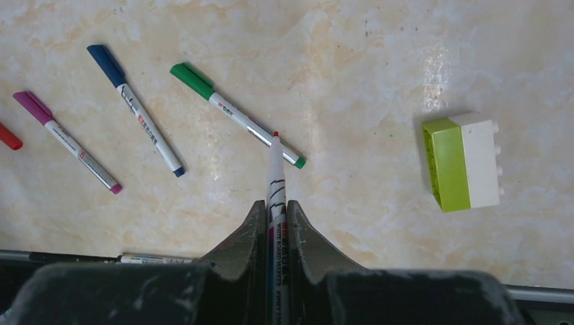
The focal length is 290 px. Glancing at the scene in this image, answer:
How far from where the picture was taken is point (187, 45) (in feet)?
0.825

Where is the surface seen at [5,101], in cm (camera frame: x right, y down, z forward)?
(-30.7, -6.9, 31.5)

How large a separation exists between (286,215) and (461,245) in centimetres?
21.8

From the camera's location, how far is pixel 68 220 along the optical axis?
1.168 feet

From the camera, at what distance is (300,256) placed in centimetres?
7.5

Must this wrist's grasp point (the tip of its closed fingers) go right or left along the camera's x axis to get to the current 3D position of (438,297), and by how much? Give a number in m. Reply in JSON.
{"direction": "right", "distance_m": 0.021}

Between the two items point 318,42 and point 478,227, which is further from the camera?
point 478,227

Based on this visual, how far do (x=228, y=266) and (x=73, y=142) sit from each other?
32.5 cm

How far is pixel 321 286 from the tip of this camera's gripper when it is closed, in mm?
116

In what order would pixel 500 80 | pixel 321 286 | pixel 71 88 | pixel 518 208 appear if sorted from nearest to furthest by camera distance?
1. pixel 321 286
2. pixel 500 80
3. pixel 518 208
4. pixel 71 88

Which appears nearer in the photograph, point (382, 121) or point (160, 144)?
point (382, 121)

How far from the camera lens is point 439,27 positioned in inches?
8.16

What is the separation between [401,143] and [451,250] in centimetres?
11.0

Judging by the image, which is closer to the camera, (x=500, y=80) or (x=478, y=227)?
(x=500, y=80)

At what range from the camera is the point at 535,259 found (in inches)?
9.74

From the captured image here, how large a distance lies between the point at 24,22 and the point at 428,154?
38.8 centimetres

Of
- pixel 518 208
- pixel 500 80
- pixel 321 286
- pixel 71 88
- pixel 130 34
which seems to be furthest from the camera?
pixel 71 88

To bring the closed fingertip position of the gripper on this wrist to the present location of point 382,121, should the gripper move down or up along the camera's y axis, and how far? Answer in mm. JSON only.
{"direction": "up", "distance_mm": 55}

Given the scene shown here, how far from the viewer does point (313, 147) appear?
25.8 cm

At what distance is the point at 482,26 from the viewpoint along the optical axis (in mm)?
202

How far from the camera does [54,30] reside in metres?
0.273

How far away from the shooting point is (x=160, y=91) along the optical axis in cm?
27.1

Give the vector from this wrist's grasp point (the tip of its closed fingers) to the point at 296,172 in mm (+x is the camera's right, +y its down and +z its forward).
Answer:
(13, -13, 120)

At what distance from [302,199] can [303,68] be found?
0.117m

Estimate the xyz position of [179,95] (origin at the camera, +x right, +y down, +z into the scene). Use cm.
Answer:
(-9.9, -6.4, 26.8)

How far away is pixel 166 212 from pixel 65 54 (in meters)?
0.183

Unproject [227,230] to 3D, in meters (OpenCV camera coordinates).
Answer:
(-0.063, 0.069, 0.308)
